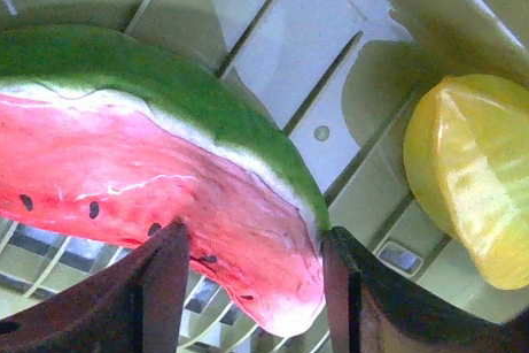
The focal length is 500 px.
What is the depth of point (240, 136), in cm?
12.5
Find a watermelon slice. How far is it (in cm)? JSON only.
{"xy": [59, 123], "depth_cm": 11.9}
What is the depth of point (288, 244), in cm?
13.8
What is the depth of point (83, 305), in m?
0.085
